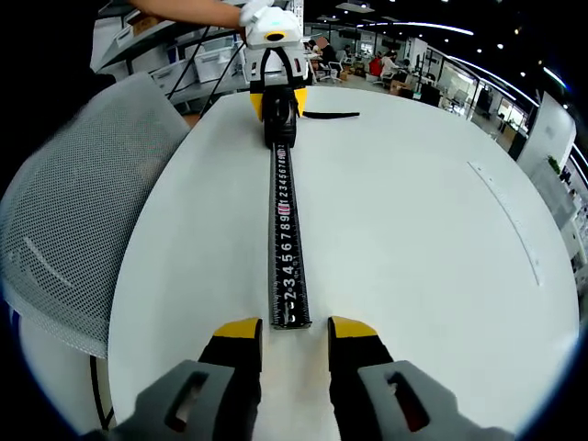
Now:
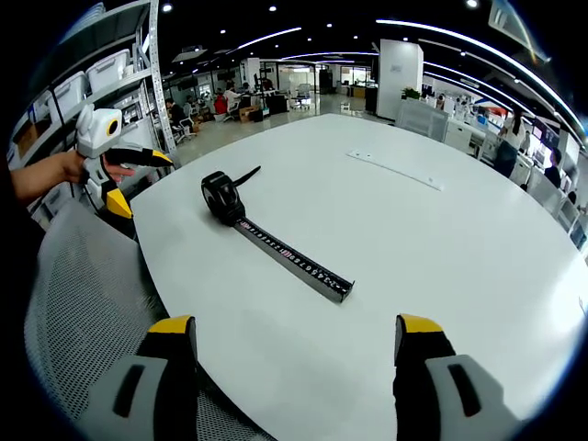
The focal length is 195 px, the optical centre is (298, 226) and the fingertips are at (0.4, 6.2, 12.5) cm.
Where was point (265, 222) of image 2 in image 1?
[307, 164]
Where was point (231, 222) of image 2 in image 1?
[269, 143]
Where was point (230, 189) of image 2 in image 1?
[282, 103]
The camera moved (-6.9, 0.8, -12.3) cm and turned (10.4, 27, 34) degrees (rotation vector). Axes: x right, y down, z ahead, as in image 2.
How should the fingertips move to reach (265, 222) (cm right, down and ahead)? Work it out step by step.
Same point in image 1: (307, 164)
Lens distortion: small
With the camera's turn undone = (307, 164) rotated by (-10.4, -27, -34) degrees = (186, 229)
Disparity in x = 186 − 265 = -79 px
Pixels from centre = 186 − 298 = -112 px
Depth = (focal length × move right − pixels from centre × move ahead) / disparity = (195 × (-6.9) − (-112) × (-12.3)) / (-79) = (-1345.5 − 1377.6) / (-79) = -2723.1 / (-79) = 34.5 cm
Right of the camera = (x − centre x) × depth / focal length = (265 − 298) × 34.5 / 195 = -5.8 cm
Down from the camera = (y − centre y) × depth / focal length = (222 − 226) × 34.5 / 195 = -0.7 cm
From the fingertips = (right, down, depth) − fingertips = (-5.8, -0.7, 34.5) − (0.4, 6.2, 12.5) = (-6.2, -6.9, 22.0) cm
Between the fingers? no
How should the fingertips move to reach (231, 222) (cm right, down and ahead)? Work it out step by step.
Same point in image 1: (269, 143)
Lens distortion: small
With the camera's turn undone = (269, 143) rotated by (-10.4, -27, -34) degrees = (125, 231)
Disparity in x = 125 − 231 = -106 px
Pixels from centre = 125 − 298 = -173 px
Depth = (focal length × move right − pixels from centre × move ahead) / disparity = (195 × (-6.9) − (-173) × (-12.3)) / (-106) = (-1345.5 − 2127.9) / (-106) = -3473.4 / (-106) = 32.8 cm
Right of the camera ≈ -11.8 cm
Down from the camera ≈ -0.7 cm
From the fingertips = (right, down, depth) − fingertips = (-11.8, -0.7, 32.8) − (0.4, 6.2, 12.5) = (-12.2, -6.9, 20.3) cm
Between the fingers? no
